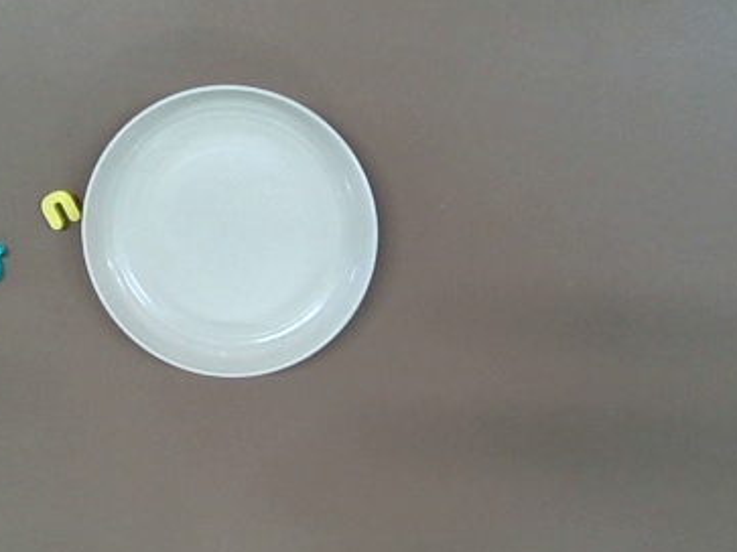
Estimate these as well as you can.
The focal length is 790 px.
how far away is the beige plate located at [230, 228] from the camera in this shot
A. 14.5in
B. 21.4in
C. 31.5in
B. 21.4in

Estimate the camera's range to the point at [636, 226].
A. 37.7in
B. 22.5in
B. 22.5in

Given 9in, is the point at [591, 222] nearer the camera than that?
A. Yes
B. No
B. No

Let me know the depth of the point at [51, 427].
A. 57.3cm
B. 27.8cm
A. 57.3cm

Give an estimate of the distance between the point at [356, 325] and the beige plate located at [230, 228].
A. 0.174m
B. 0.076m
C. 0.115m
C. 0.115m

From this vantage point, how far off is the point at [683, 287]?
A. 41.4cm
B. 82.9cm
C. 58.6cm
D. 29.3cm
C. 58.6cm

